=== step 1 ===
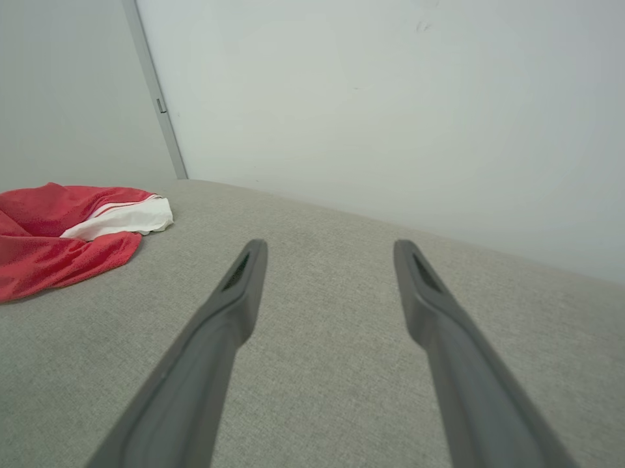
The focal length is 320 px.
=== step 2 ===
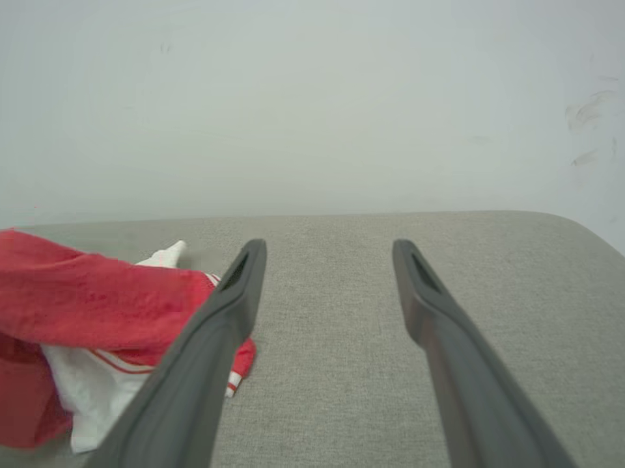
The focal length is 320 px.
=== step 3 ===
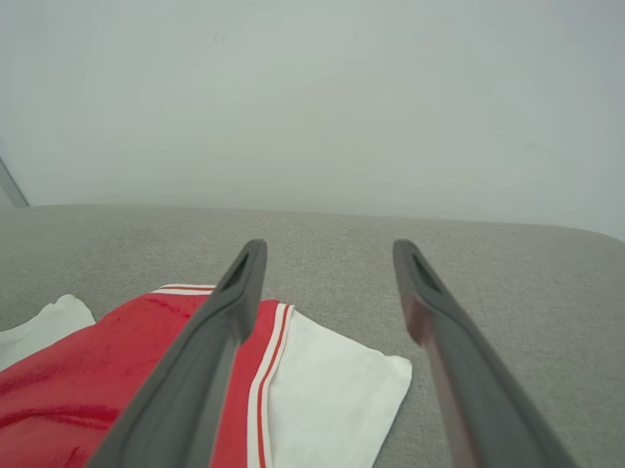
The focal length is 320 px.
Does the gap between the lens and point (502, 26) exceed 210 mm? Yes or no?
yes

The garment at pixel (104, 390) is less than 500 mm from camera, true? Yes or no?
yes

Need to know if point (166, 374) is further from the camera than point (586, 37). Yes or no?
no

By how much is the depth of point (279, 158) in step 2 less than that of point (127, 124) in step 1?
154 mm

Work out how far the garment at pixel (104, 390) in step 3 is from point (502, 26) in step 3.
649 mm

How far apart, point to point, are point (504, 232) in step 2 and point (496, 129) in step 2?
244 mm

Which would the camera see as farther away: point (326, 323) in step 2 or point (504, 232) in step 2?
point (504, 232) in step 2

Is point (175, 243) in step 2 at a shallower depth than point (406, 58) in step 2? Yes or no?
yes

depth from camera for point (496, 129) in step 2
552 mm

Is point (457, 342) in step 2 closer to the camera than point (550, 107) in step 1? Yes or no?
yes

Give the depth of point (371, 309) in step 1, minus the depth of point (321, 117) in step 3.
-269 mm

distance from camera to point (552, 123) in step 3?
504 mm

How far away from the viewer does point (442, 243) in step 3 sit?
410 mm

